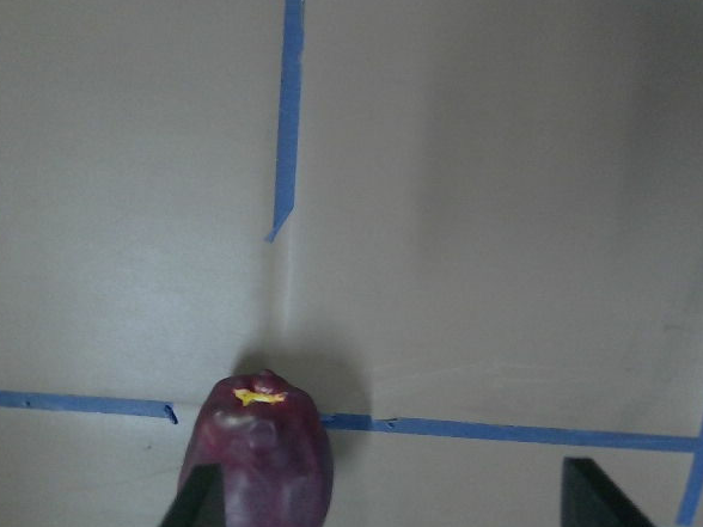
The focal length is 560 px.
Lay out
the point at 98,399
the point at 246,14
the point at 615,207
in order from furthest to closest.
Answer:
the point at 98,399 → the point at 615,207 → the point at 246,14

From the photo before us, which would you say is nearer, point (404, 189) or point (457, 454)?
point (404, 189)

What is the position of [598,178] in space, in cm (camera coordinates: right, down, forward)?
(12.3, -4.2, 27.8)

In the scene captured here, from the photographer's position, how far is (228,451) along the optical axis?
0.852 feet

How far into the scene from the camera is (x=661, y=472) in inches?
12.46

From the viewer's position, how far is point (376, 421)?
0.308m

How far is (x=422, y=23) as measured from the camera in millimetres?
261

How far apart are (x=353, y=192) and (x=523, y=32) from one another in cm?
10.9

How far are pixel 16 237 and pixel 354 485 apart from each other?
227mm

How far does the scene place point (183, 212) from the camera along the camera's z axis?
0.281m

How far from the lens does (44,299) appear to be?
292mm

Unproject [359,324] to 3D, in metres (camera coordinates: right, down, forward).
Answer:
(0.004, 0.032, 0.295)

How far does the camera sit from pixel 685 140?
27.4 centimetres

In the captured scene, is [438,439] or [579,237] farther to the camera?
[438,439]

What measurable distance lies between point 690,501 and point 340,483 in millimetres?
205

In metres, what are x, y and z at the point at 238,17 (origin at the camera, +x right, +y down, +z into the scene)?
(-0.053, -0.115, 0.260)

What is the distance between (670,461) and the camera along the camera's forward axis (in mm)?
315

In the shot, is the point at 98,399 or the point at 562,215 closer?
the point at 562,215

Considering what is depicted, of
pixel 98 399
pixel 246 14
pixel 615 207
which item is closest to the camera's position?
pixel 246 14

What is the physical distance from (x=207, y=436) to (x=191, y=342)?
2.15 inches

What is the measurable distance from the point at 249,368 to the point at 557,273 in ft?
0.561

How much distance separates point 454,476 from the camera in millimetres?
316

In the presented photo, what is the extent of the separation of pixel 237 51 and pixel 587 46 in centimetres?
16.5
